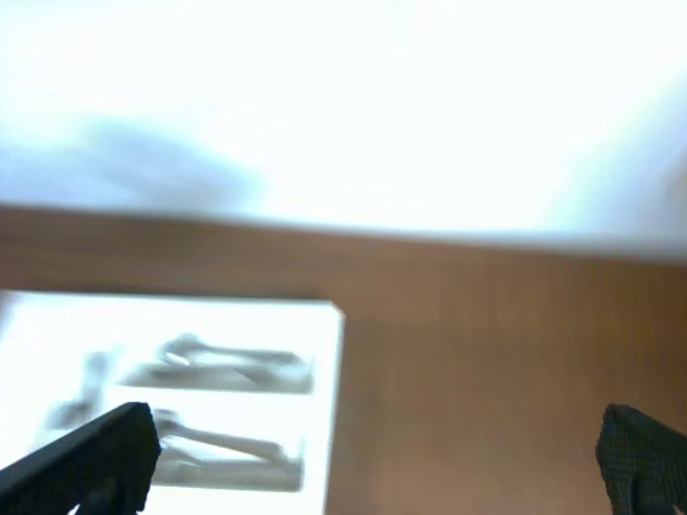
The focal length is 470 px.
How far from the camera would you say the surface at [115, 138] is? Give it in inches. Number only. 24.1
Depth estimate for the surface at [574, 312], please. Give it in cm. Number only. 62.0
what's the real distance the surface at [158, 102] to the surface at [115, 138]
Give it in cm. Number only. 10.3
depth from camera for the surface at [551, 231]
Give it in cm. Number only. 66.0
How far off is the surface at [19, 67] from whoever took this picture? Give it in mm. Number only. 535
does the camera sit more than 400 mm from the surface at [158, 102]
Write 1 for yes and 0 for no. 1
